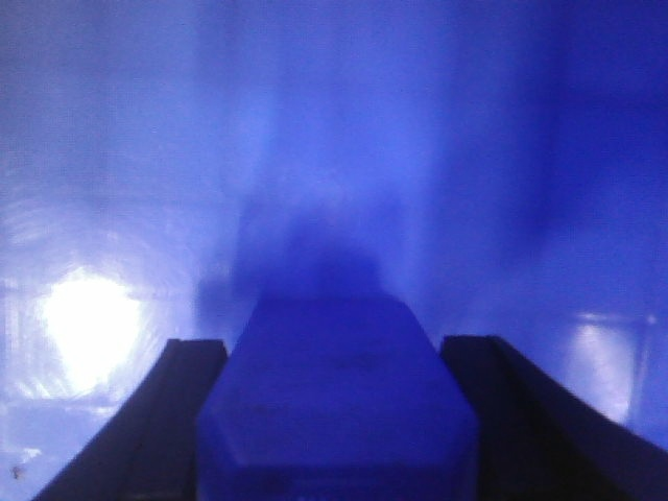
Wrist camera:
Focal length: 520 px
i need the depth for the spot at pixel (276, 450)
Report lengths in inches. 2.8 in or so.
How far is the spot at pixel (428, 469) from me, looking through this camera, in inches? 2.7 in from the camera.
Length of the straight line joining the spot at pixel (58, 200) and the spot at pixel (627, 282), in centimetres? It's about 16.3 cm.
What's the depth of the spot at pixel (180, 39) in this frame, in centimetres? 14.3 cm or so.
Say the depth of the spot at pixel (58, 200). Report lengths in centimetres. 14.6 cm, roughly.
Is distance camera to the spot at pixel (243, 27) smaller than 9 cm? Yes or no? no
